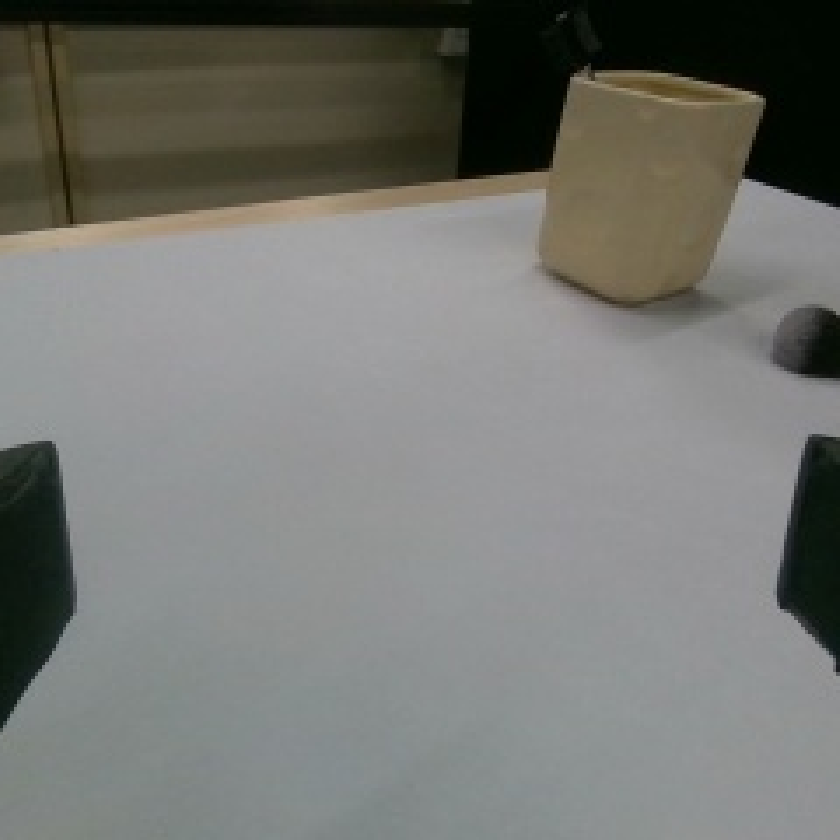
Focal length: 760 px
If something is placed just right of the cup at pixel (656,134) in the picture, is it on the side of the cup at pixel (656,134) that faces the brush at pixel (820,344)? yes
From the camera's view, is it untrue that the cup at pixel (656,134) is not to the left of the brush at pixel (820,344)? yes
